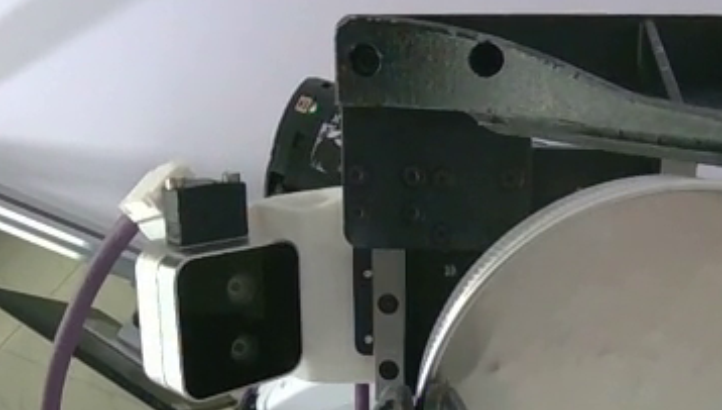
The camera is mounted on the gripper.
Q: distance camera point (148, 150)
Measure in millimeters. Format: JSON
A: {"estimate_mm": 870}
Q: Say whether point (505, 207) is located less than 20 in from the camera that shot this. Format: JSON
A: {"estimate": true}
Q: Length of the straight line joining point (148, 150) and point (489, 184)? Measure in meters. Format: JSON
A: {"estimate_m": 0.681}
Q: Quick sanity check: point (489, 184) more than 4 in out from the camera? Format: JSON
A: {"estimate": true}
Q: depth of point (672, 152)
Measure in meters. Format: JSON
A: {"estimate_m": 0.164}
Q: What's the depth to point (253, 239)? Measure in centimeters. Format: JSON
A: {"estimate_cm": 26.0}
